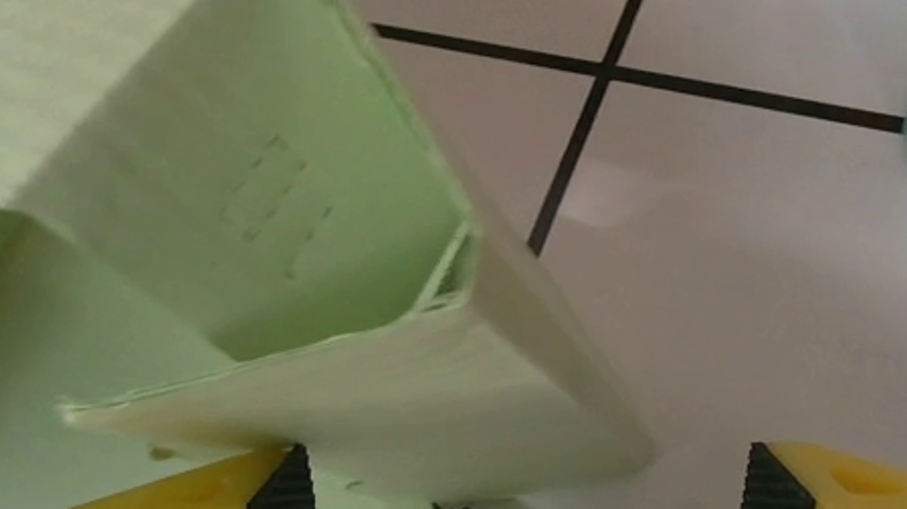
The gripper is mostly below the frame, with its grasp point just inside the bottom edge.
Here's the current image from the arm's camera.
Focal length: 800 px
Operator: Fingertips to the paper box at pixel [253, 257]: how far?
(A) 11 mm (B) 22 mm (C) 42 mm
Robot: C
